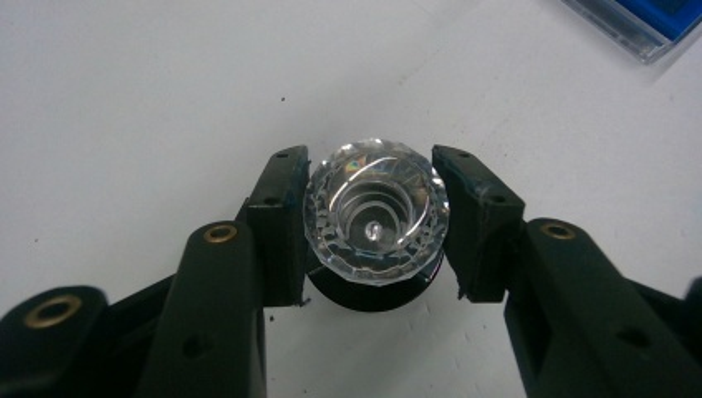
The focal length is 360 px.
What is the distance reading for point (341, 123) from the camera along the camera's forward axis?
16.2 cm

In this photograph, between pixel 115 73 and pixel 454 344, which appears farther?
pixel 115 73

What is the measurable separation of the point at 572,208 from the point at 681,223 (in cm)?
4.4

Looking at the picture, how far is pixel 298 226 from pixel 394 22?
0.13m

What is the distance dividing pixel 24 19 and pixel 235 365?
230mm

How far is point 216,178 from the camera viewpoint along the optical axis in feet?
0.52

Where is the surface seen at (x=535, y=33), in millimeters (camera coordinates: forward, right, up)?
(170, 88, 79)

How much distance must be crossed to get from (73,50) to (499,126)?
0.21m

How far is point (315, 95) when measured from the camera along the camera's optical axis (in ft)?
0.54

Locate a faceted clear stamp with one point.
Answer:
(376, 211)

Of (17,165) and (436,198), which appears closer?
(436,198)

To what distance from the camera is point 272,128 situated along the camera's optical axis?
0.16m

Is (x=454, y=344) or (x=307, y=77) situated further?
(x=307, y=77)

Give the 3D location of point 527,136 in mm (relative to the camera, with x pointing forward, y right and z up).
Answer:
(158, 78, 28)

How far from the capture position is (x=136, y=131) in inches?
6.47

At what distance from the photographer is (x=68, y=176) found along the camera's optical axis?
160 mm

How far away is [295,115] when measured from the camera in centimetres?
16.4

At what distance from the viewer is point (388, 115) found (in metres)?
0.16
